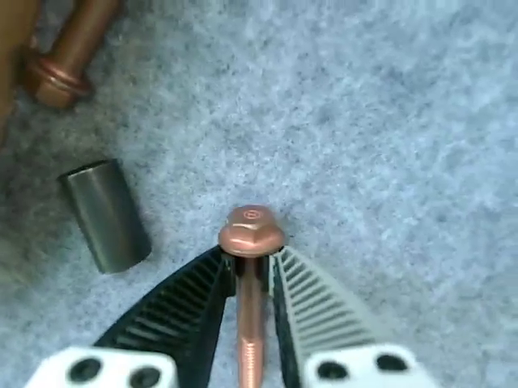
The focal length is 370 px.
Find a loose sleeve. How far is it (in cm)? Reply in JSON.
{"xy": [108, 213], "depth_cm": 10.5}
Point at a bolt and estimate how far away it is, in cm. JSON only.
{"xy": [252, 233], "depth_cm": 10.7}
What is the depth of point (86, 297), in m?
0.132
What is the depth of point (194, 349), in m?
0.082
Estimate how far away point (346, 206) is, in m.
0.113
